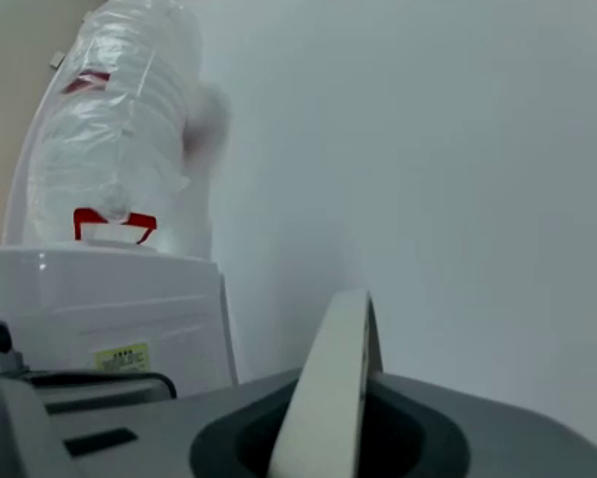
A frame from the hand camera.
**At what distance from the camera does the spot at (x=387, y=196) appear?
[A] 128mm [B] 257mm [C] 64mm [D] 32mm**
B

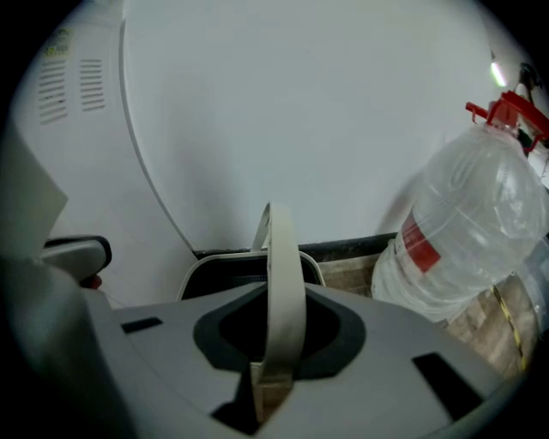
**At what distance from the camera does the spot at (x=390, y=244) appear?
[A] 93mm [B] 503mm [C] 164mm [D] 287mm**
D

